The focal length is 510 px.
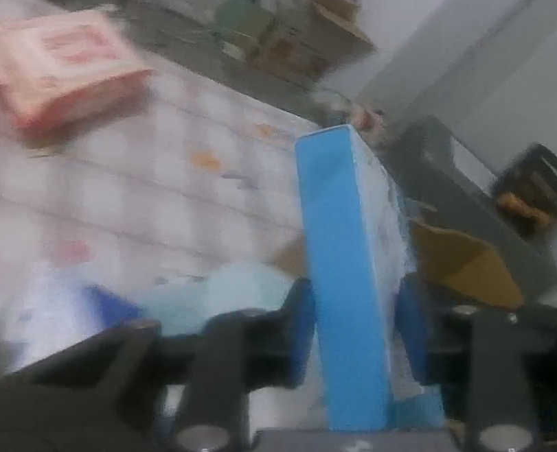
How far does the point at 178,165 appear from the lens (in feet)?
1.76

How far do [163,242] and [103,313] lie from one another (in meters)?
0.15

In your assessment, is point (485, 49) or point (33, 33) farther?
point (485, 49)

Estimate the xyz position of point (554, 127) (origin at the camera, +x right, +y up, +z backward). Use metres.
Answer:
(0.896, 0.310, -1.475)

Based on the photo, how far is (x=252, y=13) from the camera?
170.1cm

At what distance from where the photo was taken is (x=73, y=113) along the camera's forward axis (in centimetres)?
45.1

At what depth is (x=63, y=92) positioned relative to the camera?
0.42 meters

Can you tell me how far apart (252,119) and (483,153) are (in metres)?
1.23

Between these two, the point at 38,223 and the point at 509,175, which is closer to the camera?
the point at 38,223

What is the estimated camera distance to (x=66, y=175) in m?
0.43

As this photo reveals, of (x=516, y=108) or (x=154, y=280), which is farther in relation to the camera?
(x=516, y=108)

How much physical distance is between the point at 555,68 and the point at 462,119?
0.40 meters

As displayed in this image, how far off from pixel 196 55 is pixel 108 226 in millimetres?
1351

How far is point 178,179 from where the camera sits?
52.4 cm

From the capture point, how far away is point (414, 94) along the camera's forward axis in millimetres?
1855

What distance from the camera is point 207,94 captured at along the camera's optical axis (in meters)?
0.66

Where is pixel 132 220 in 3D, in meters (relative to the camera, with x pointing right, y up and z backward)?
(-0.132, 0.003, -0.452)

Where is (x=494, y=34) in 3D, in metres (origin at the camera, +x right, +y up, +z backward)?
(0.790, 0.707, -1.682)

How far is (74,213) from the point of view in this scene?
0.41 metres

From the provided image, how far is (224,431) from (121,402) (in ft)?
0.06

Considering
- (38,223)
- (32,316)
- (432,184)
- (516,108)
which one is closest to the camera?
(32,316)

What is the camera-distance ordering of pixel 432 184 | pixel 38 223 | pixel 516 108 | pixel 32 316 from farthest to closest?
pixel 516 108, pixel 432 184, pixel 38 223, pixel 32 316

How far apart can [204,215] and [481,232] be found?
3.184 feet
